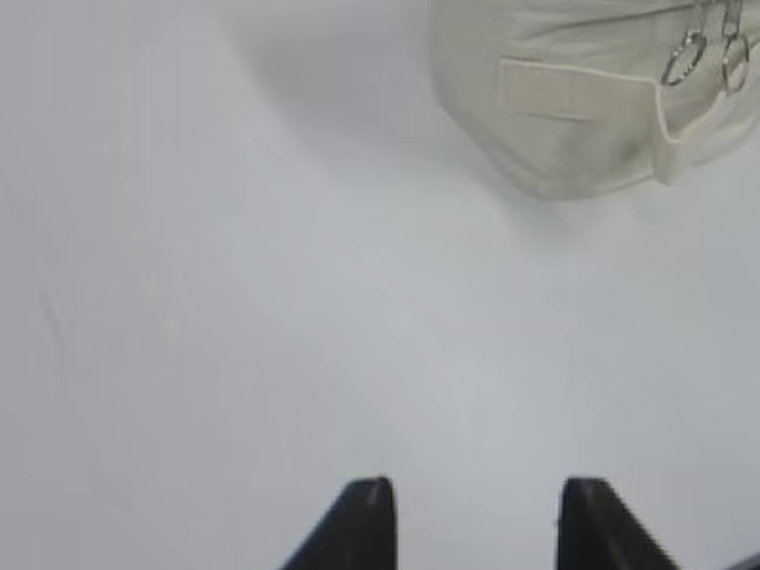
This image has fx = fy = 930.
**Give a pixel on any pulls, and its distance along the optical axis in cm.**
(682, 60), 45 cm

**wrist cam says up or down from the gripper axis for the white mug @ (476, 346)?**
I can't answer that: there isn't a white mug in the photo.

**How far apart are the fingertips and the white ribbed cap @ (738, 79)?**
No white ribbed cap in view, so I can't say.

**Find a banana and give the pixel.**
I can't tell, because I don't see any banana.

